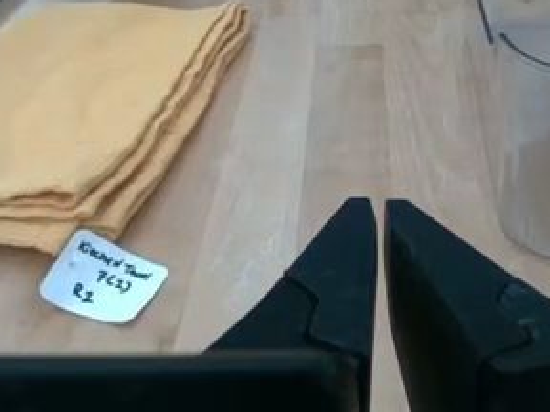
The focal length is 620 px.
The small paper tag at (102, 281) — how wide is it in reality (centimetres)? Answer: Probably around 3.4 centimetres.
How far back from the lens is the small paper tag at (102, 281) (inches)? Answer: Approximately 11.3 inches.
